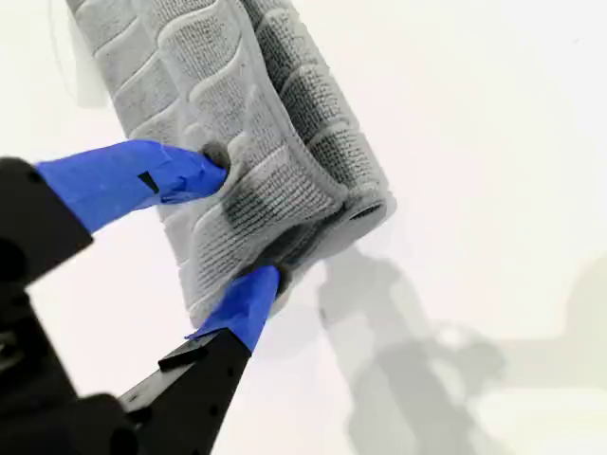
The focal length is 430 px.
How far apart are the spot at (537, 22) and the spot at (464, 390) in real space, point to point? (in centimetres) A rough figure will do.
About 13 centimetres
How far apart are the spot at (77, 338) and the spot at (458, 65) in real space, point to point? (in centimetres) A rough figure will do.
About 31 centimetres
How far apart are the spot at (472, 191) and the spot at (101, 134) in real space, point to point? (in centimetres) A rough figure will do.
About 24 centimetres
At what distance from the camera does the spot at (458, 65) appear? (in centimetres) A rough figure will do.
About 14 centimetres
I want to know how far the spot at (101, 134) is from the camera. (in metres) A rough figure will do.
About 0.28 metres
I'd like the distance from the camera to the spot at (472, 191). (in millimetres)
About 150 millimetres
